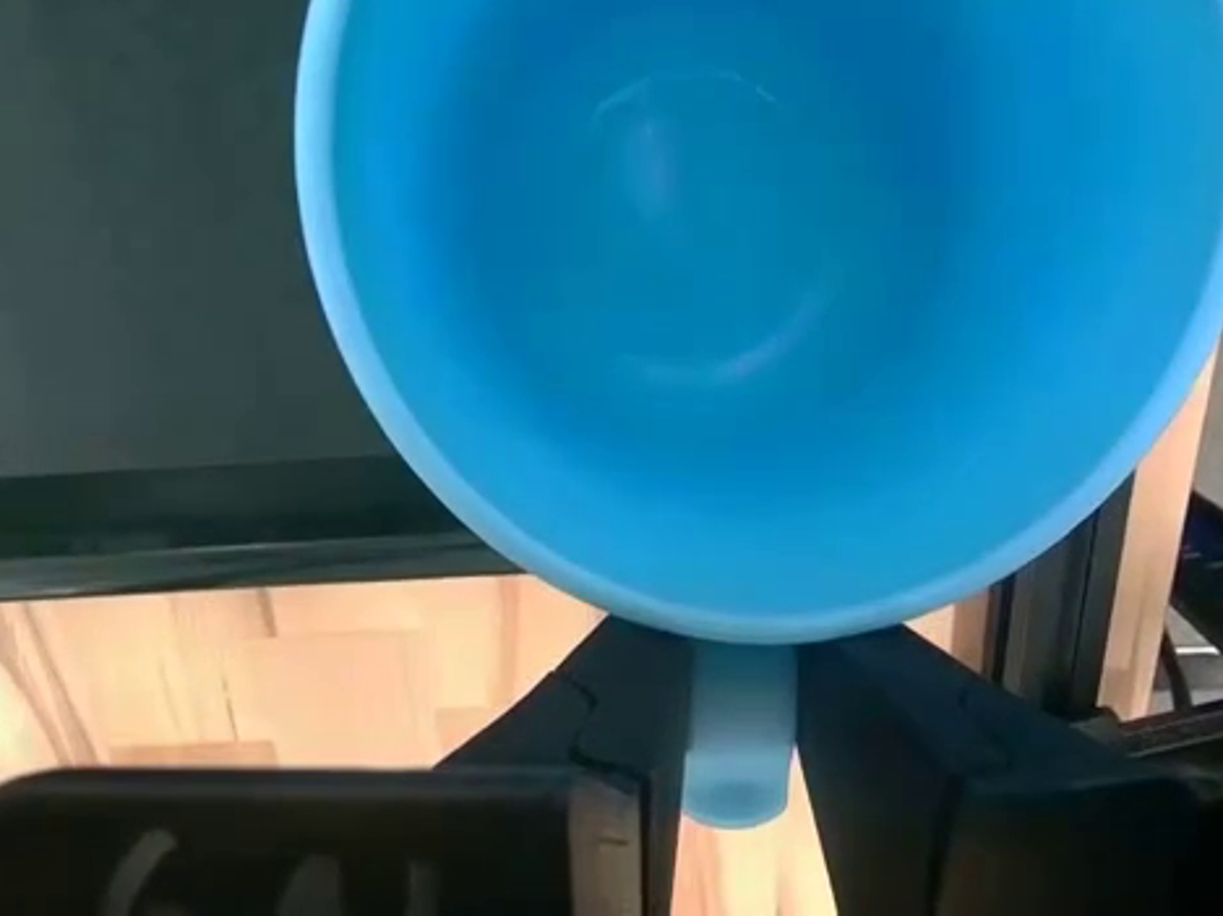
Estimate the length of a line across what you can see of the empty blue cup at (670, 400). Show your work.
Real size ≈ 6.9 cm
Edges: (366, 400), (1179, 400)
Size in the image = 1179 - 366 = 813 px
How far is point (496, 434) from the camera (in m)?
0.089
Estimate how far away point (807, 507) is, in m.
0.098
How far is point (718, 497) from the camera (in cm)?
10.4
